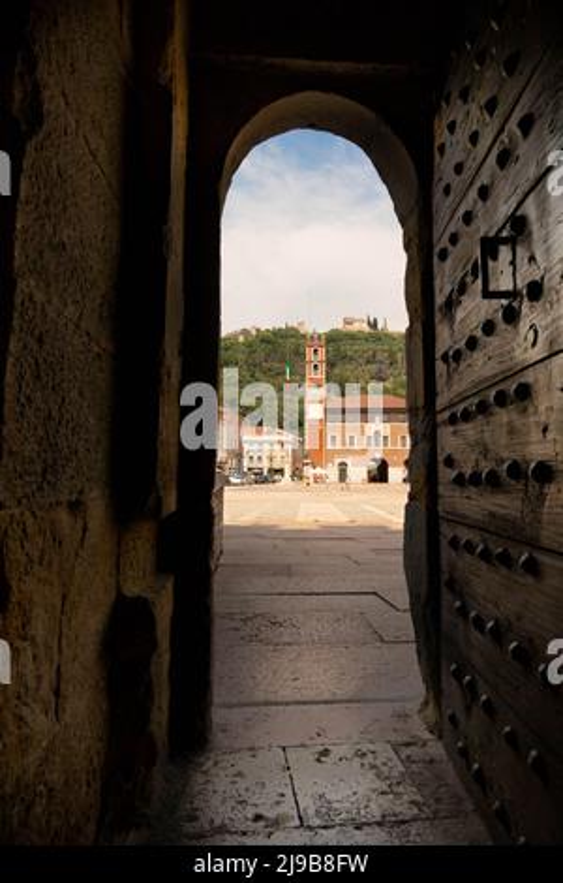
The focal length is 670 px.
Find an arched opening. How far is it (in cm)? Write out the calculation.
Position in the image: (205, 363)
Endpoints: (273, 735), (329, 92)
Span in the image = sqrt((329 - 273)^2 + (735 - 92)^2) = 645 px
Physical span: about 363.4 cm
Distance from the camera = focal length * physical span / span in the image = 670 * 363.4 / 645 = 377.5 cm
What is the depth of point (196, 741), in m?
3.49
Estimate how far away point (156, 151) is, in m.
2.86
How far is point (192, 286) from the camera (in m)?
3.66
